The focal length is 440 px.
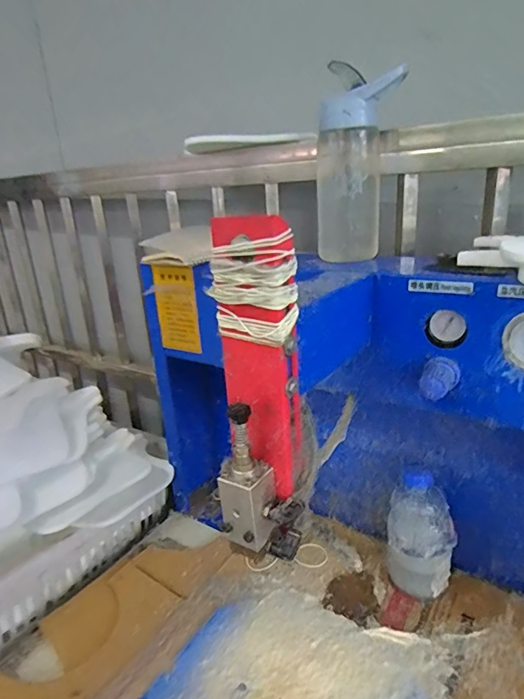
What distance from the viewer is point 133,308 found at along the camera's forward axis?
1.03m

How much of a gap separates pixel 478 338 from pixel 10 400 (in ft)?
2.02

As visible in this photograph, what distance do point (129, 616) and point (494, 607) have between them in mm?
486

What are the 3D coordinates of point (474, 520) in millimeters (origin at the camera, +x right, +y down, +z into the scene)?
(295, 238, 616)

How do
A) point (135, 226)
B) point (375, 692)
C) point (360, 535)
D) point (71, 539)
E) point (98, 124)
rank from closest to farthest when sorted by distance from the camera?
point (375, 692) < point (71, 539) < point (360, 535) < point (135, 226) < point (98, 124)

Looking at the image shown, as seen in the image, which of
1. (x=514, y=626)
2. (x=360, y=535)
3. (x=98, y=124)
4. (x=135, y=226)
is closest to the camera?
(x=514, y=626)

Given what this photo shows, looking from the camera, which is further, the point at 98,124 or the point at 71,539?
the point at 98,124

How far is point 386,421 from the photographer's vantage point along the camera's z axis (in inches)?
25.15

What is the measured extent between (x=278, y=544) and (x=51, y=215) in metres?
0.92

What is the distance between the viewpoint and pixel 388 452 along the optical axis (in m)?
0.66

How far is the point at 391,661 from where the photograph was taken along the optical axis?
1.709 ft

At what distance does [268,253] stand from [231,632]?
50.2 centimetres

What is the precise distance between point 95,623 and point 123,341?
631 mm

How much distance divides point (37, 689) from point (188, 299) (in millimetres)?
508

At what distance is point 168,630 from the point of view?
578 mm

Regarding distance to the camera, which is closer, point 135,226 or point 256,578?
point 256,578

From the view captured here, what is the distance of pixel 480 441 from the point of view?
0.58 m

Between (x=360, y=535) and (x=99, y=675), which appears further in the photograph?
(x=360, y=535)

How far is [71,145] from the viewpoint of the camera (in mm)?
1066

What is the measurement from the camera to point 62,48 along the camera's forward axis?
0.88 metres

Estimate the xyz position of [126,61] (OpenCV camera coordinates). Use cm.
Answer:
(-29.2, -62.3, 95.8)

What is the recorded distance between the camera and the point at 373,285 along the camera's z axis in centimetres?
47.4

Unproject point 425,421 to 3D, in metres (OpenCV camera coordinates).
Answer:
(0.223, 0.098, 0.606)
